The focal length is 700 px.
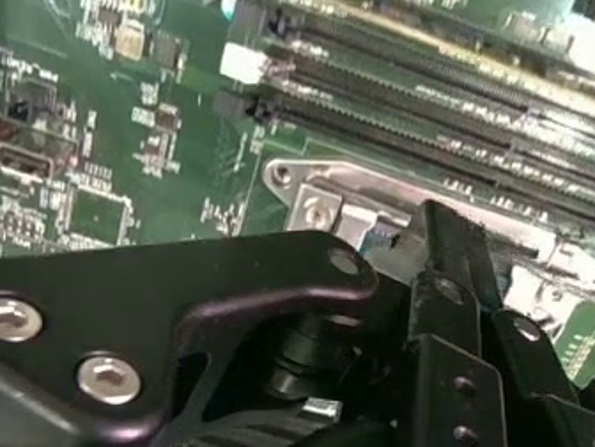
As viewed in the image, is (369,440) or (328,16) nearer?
(369,440)

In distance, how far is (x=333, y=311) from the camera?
105mm

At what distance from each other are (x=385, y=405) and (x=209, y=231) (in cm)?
11.7

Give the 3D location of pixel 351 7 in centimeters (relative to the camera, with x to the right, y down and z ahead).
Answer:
(1.3, -5.1, 17.0)

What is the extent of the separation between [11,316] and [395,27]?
124mm

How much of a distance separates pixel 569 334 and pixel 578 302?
1.2 cm

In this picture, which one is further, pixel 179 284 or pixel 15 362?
pixel 179 284

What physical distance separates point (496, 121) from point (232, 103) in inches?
2.59

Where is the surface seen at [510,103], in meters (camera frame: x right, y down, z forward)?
(0.054, -0.030, 0.174)

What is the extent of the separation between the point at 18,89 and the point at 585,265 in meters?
0.158

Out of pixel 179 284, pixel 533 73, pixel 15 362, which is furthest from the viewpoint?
pixel 533 73

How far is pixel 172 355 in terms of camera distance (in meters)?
0.079

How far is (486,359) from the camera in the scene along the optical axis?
116mm

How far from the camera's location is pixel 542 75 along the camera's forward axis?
0.171 m

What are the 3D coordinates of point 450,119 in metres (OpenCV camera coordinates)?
(0.039, -0.026, 0.178)

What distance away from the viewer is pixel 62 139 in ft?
0.652

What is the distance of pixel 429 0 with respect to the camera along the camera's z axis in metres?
0.170

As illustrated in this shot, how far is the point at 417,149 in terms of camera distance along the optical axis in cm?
18.0

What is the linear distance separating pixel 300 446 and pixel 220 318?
2.0 centimetres

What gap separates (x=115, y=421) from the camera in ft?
0.223

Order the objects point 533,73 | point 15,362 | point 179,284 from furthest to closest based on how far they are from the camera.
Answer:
point 533,73 > point 179,284 > point 15,362

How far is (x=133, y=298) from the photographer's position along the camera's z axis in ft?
0.278

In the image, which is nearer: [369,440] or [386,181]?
[369,440]
